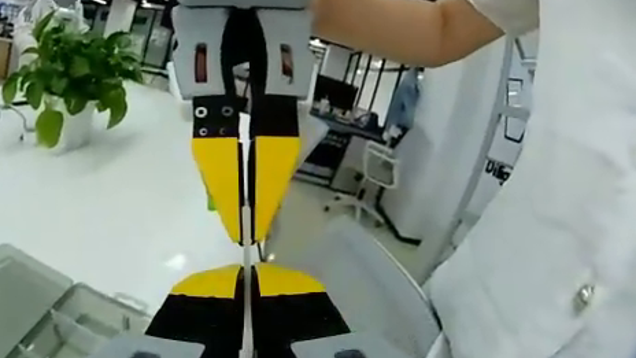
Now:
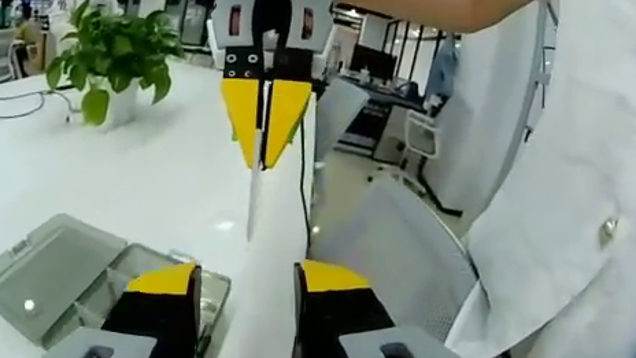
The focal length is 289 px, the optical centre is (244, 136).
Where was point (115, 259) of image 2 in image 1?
[60, 299]
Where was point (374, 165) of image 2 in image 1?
[331, 194]
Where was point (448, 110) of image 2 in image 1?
[408, 141]
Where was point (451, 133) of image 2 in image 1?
[410, 164]
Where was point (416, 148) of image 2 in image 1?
[374, 179]
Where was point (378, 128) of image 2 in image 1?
[337, 158]
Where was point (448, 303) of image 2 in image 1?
[411, 353]
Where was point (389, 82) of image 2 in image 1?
[349, 113]
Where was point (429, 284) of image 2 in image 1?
[390, 334]
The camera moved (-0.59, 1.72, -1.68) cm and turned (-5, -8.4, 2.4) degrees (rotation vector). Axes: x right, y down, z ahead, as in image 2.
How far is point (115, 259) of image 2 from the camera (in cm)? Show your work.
Match in image 1: (60, 299)
Lens distortion: too large to triangulate
Depth by eye ≈ 25.3 cm
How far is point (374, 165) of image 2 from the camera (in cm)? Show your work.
Match in image 1: (331, 194)
Lens distortion: too large to triangulate
Depth by eye ≈ 276.6 cm
